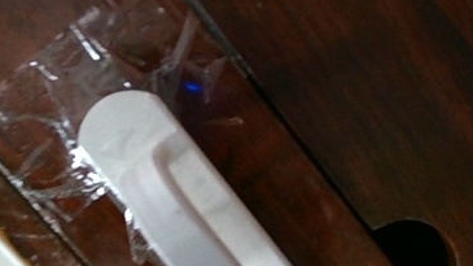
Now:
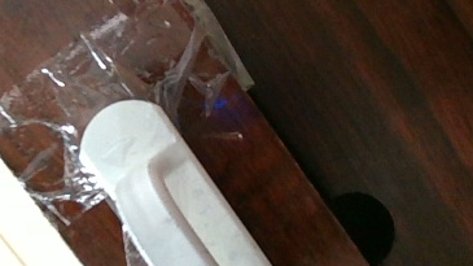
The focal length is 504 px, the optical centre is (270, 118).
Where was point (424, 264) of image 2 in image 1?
out of view
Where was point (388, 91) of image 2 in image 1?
[448, 80]
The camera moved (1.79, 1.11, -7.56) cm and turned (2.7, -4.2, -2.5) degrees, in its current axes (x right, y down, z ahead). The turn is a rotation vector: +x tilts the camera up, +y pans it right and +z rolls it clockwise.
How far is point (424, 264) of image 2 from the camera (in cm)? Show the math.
Same point in image 1: out of view, so can't triangulate
Depth ≈ 25.8 cm
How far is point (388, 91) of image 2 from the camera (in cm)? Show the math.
Same point in image 1: (448, 80)
Lens distortion: small
With the camera's turn undone = (448, 80) rotated by (-2.7, 4.2, 2.5) degrees = (491, 112)
Shift in x = 491 - 388 = 103 px
Pixels from centre = 491 - 270 = 221 px
Depth = (focal length * move right - pixels from centre * move ahead) / shift = (504 * 1.79 - 221 * (-7.56)) / 103 = (902.16 - (-1670.76)) / 103 = 2572.92 / 103 = 25.0 cm
